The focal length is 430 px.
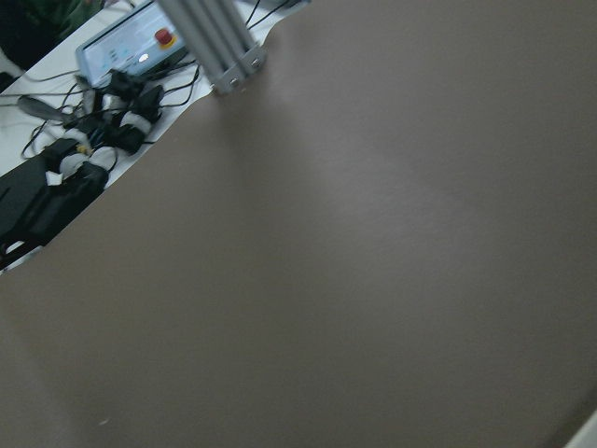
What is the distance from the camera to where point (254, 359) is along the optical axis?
1.018 feet

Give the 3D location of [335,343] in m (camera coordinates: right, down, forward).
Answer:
(0.025, 0.079, 0.296)

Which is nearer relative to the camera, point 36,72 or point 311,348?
point 311,348

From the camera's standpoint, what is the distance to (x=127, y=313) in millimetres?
374

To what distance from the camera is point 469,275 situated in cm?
28.7

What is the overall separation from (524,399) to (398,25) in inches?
14.18

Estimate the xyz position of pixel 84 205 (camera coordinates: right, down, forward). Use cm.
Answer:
(-25.3, -2.5, 51.1)

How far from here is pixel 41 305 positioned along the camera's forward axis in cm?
41.6

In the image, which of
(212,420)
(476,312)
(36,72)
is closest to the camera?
(476,312)

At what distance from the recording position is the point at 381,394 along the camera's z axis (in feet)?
0.882

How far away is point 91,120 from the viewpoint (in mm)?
648

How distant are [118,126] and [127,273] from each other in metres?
0.355

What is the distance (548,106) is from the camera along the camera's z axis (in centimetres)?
33.0

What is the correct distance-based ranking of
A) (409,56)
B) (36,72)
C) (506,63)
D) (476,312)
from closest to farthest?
(476,312) < (506,63) < (409,56) < (36,72)

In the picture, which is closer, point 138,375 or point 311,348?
point 311,348

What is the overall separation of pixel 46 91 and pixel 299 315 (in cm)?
83.9

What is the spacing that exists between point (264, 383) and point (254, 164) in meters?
0.201

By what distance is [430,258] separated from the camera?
0.992ft

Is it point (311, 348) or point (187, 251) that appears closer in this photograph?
point (311, 348)

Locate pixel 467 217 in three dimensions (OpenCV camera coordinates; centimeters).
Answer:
(12.0, -0.6, 30.8)

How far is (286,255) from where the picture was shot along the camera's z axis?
34.6cm

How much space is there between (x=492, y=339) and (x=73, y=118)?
0.680m

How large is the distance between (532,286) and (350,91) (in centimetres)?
24.0
